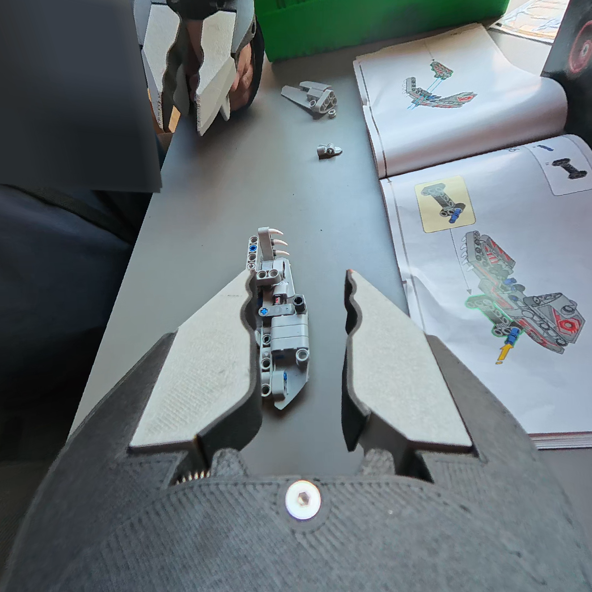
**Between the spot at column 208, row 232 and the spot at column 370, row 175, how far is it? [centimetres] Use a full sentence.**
The estimated distance from the spot at column 208, row 232 to the spot at column 370, row 175 is 15.0 cm.

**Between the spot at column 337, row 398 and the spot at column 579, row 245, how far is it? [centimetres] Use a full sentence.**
The estimated distance from the spot at column 337, row 398 to the spot at column 579, row 245 is 16.5 cm.

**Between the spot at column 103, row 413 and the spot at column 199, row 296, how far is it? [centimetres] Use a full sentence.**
The estimated distance from the spot at column 103, row 413 to the spot at column 199, row 296 is 17.0 cm.

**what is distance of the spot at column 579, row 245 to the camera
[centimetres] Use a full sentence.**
Relative to the camera, the spot at column 579, row 245 sits at a depth of 16.4 cm.

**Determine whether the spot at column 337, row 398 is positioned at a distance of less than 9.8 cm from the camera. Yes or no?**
no

